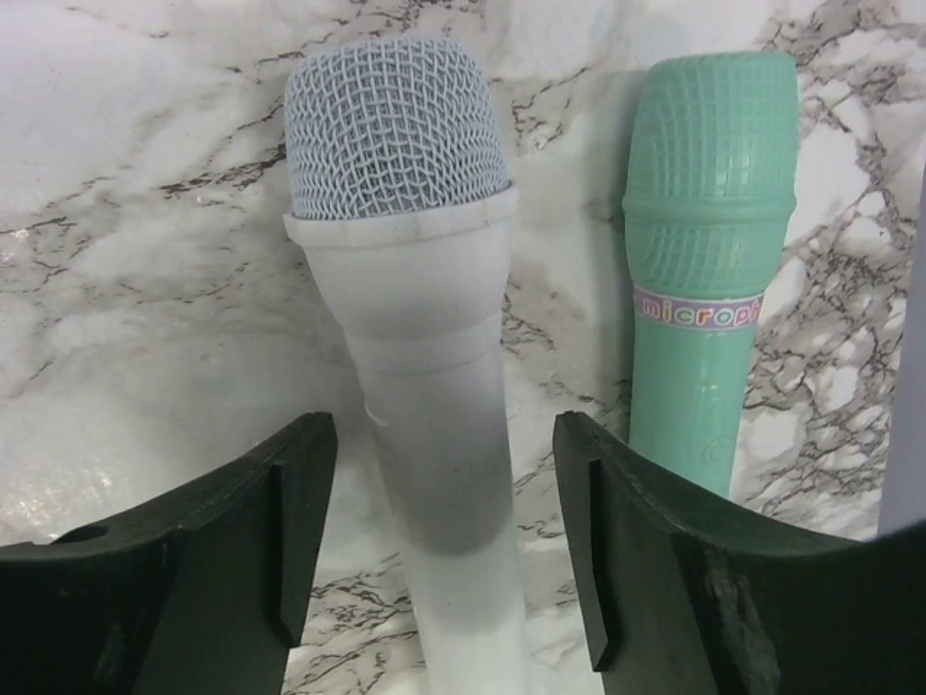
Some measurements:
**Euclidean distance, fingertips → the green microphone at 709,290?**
8.1 centimetres.

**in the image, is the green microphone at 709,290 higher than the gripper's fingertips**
Yes.

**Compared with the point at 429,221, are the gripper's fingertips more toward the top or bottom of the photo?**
Bottom.

